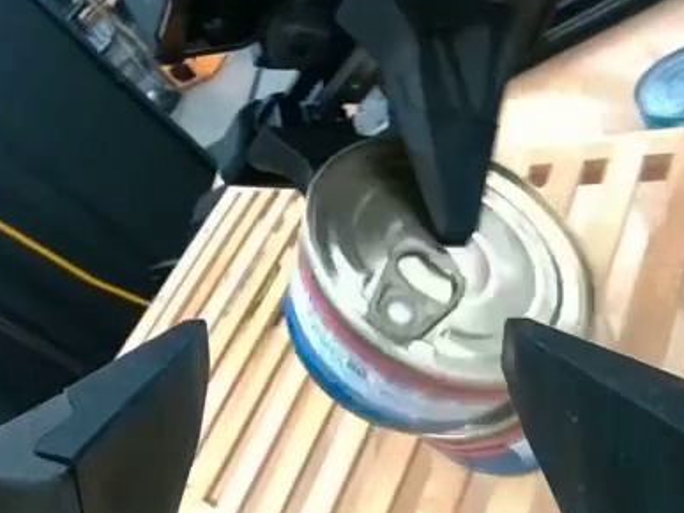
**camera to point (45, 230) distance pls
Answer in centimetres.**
about 167.3 cm

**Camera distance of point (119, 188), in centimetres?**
about 180.8 cm

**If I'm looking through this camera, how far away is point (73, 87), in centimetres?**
about 167.3 cm

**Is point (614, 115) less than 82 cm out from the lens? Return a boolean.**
true

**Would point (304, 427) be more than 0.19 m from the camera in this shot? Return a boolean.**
true

